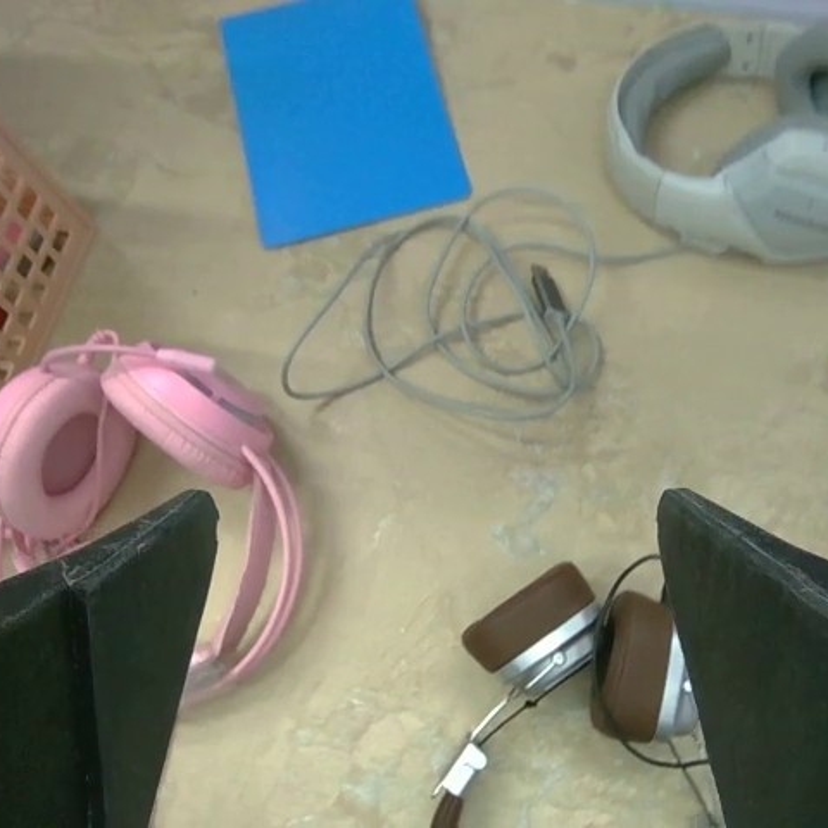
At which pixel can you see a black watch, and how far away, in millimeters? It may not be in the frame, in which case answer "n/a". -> n/a
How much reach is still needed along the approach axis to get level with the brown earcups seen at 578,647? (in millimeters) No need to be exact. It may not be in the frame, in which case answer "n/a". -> 67 mm.
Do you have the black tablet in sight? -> No.
